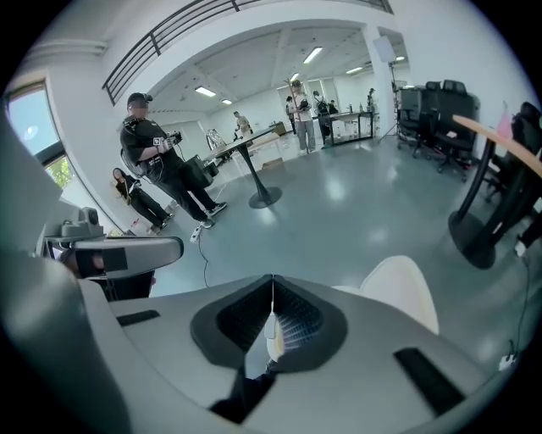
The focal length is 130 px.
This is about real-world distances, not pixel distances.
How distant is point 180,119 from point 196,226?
16.899 ft

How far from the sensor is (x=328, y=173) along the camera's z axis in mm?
1463

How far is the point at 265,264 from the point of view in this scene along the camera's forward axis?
2.886 feet

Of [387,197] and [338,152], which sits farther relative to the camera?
[338,152]

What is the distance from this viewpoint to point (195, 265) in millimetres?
1085

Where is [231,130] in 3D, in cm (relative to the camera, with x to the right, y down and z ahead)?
(-202.6, -424.8, 548.0)

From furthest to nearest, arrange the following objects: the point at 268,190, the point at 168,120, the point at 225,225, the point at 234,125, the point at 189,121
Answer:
the point at 234,125, the point at 189,121, the point at 168,120, the point at 268,190, the point at 225,225

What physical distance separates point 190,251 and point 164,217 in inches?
70.93

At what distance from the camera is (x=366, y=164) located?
1353 mm

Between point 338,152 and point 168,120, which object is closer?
point 338,152

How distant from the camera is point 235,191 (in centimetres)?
199.7

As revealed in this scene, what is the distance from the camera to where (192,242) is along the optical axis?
4.533 feet

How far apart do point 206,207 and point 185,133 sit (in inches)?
192.59

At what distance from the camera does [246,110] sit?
5019 mm

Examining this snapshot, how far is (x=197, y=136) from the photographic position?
4.729 metres

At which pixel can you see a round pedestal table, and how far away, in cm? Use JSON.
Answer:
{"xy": [259, 182], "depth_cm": 139.5}

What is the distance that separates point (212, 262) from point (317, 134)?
4.640m

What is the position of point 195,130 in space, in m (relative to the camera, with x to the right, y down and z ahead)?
(-3.458, -3.807, 4.595)
